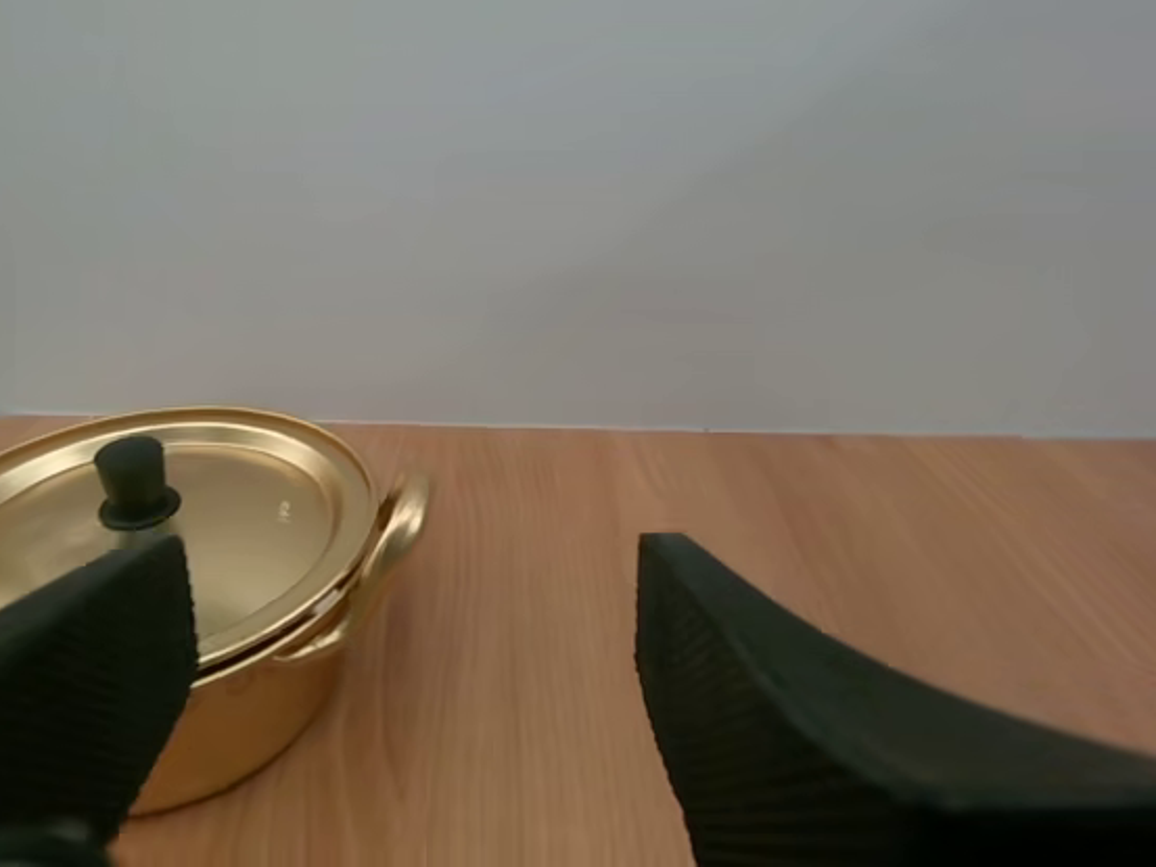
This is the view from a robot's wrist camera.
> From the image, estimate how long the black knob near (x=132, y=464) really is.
3.2 cm.
